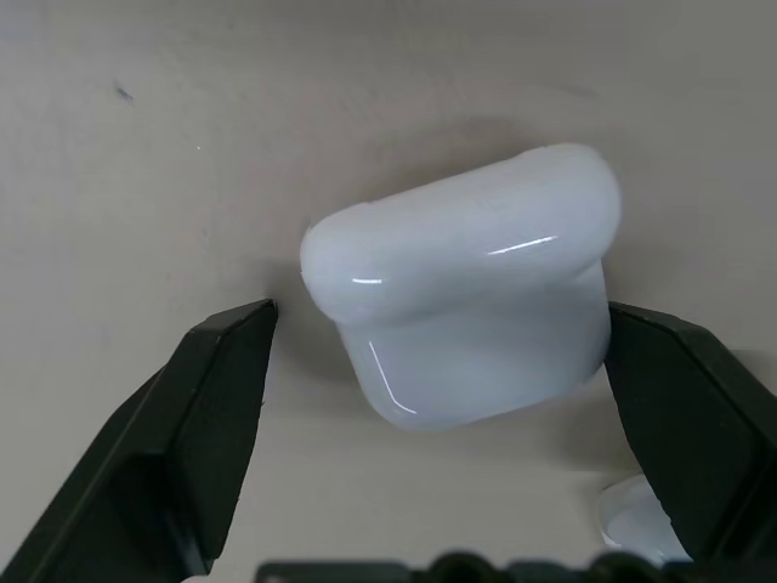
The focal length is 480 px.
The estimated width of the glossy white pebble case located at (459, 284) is 4.5 cm.
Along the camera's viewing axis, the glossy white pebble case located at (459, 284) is 7.6 cm out.
